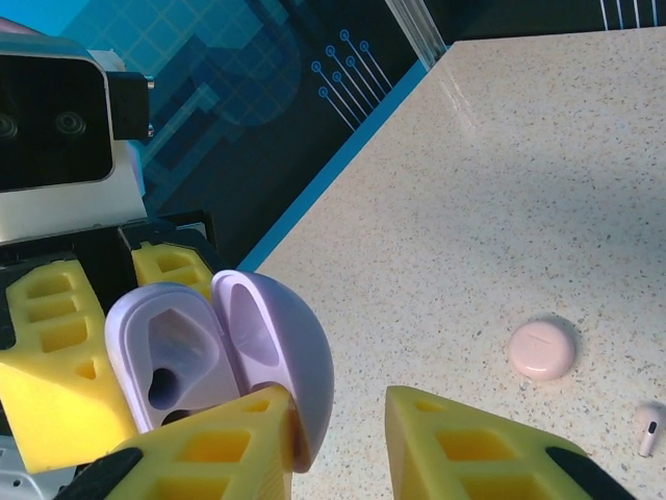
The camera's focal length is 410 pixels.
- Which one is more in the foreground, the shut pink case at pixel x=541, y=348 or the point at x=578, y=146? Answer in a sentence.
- Between the point at x=578, y=146 and the shut pink case at pixel x=541, y=348, the nearer to the camera turns out to be the shut pink case at pixel x=541, y=348.
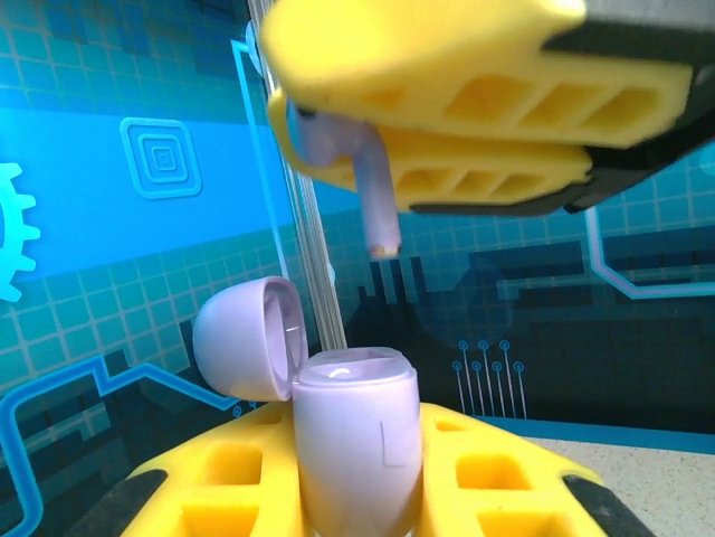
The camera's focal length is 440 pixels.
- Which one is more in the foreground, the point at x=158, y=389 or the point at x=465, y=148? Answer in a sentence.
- Between the point at x=465, y=148 and the point at x=158, y=389, the nearer to the camera turns out to be the point at x=465, y=148.
